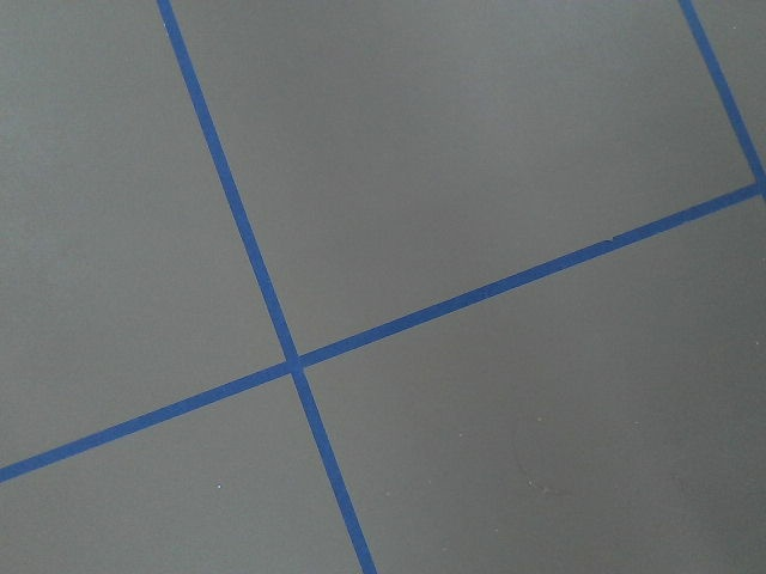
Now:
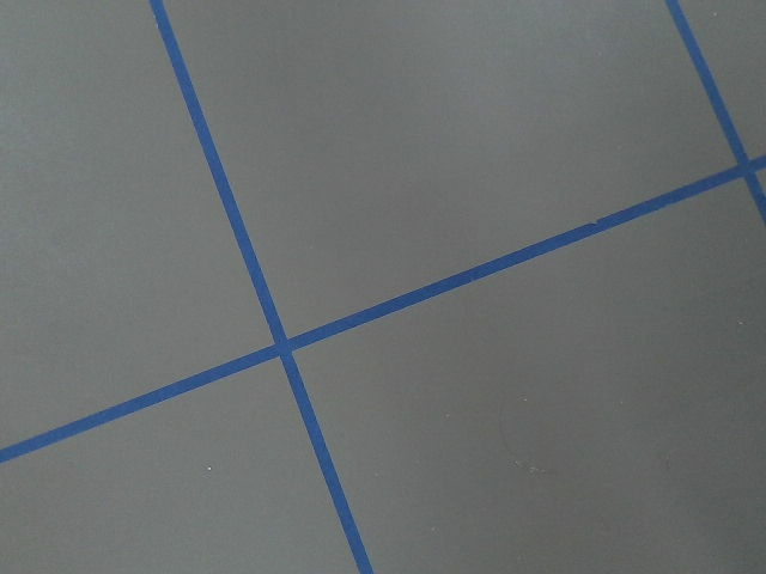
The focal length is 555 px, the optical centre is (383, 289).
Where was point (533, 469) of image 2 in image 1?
[546, 489]
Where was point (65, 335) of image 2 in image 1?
[71, 350]
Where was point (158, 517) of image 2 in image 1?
[166, 536]
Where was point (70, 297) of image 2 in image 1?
[76, 311]
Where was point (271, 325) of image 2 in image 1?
[282, 342]
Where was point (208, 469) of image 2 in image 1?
[217, 487]
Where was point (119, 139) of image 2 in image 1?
[127, 150]
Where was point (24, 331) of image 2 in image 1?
[29, 346]
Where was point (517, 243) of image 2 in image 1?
[532, 260]
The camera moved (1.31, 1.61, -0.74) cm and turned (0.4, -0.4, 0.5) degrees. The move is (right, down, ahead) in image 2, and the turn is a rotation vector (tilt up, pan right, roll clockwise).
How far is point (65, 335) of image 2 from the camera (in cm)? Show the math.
In image 1: (71, 350)
Lens distortion: small
Without the rotation = (71, 350) rotated by (-0.4, 0.4, -0.5) degrees = (76, 356)
Disparity in y = 356 - 335 = 21 px
Pixels from centre = 356 - 289 = 67 px
Depth = (focal length * move down - pixels from centre * move ahead) / disparity = (555 * 1.61 - 67 * (-0.74)) / 21 = (893.55 - (-49.58)) / 21 = 943.13 / 21 = 44.9 cm
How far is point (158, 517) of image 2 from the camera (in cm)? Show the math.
In image 1: (166, 536)
Lens distortion: small
Without the rotation = (166, 536) rotated by (-0.4, 0.4, -0.5) degrees = (172, 542)
Disparity in y = 542 - 517 = 25 px
Pixels from centre = 542 - 289 = 253 px
Depth = (focal length * move down - pixels from centre * move ahead) / disparity = (555 * 1.61 - 253 * (-0.74)) / 25 = (893.55 - (-187.22)) / 25 = 1080.77 / 25 = 43.2 cm
